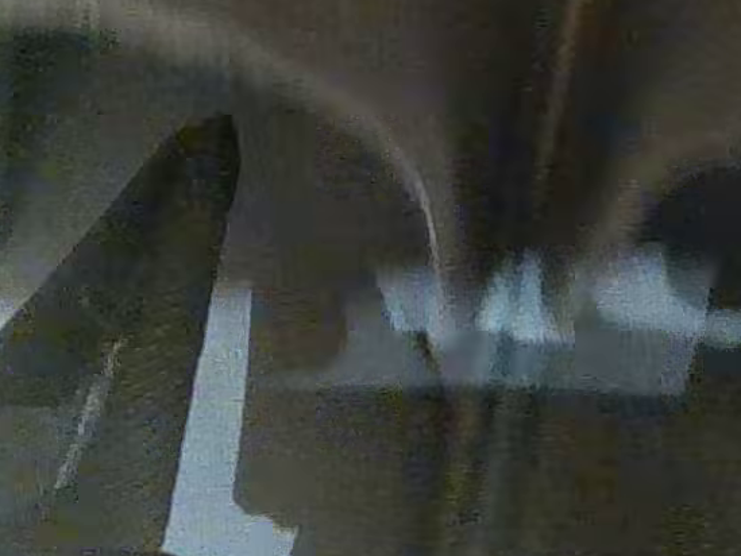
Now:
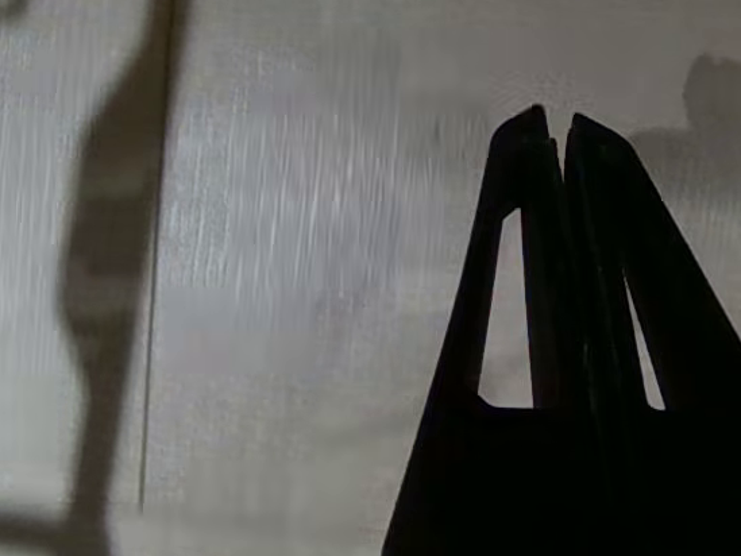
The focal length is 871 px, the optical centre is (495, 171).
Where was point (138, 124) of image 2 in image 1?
out of view
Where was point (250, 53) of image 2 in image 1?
out of view
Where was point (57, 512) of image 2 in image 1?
out of view
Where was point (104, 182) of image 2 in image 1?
out of view
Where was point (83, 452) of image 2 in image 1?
out of view
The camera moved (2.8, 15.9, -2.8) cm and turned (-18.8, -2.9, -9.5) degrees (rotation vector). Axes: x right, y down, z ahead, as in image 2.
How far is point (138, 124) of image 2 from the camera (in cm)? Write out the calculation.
Match in image 1: out of view, so can't triangulate
Depth by eye: about 26.9 cm
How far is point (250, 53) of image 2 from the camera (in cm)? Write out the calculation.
Match in image 1: out of view, so can't triangulate
Depth by eye: about 26.2 cm
